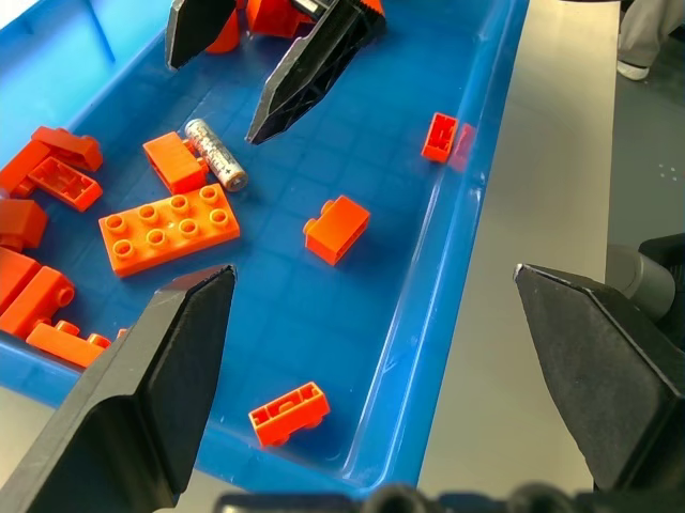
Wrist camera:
Prompt: If the camera were level and pointing due north, would the battery at x=222, y=162 be toward the west or east?
Response: West.

Prompt: If the photo were rotated a quarter turn clockwise, would the battery at x=222, y=162 end up nearer the bottom or top?
Response: Top.

